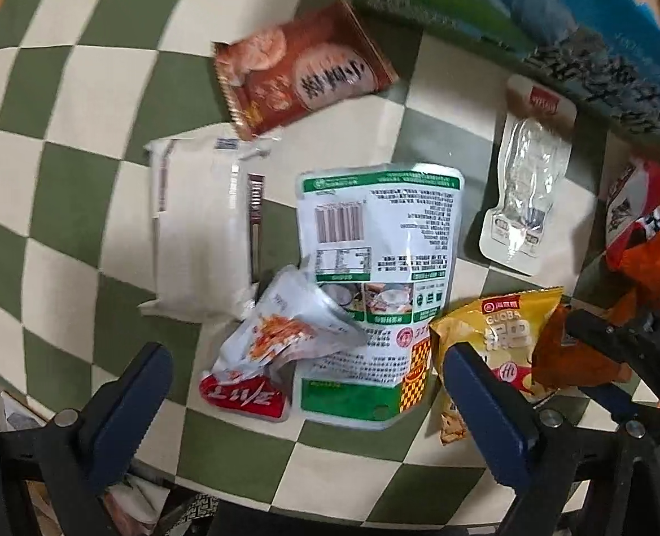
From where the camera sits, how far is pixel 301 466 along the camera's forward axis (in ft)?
0.70

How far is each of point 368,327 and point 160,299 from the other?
0.345ft

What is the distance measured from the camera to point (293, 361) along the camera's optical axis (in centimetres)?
19.7

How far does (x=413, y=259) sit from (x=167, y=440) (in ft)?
0.68

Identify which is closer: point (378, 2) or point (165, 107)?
point (378, 2)

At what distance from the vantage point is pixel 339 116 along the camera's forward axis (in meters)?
0.17

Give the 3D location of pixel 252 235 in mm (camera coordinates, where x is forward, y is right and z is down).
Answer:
(176, -40, -16)

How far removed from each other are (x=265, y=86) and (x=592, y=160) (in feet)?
0.72

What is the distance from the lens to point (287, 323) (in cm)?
16.1

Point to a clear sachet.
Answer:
[524, 184]

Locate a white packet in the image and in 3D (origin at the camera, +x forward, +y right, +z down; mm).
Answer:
[197,240], at (159, -64, -13)

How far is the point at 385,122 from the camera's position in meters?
0.17

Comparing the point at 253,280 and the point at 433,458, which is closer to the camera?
the point at 253,280

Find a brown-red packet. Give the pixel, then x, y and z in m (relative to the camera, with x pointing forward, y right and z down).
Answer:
[304, 71], at (0.161, -0.012, -0.103)

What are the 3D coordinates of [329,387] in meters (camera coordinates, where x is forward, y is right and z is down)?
(0.178, 0.000, 0.064)

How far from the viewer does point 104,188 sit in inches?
6.93

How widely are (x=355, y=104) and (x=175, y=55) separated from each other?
11.3 cm

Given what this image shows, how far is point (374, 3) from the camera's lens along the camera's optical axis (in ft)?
0.48

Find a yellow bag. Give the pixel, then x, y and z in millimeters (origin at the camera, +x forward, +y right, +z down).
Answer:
[502, 336], at (178, 98, 40)

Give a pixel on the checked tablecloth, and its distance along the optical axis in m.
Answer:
[90, 3], 0.149 m

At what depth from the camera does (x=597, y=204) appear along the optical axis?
186mm

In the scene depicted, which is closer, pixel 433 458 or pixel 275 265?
pixel 275 265
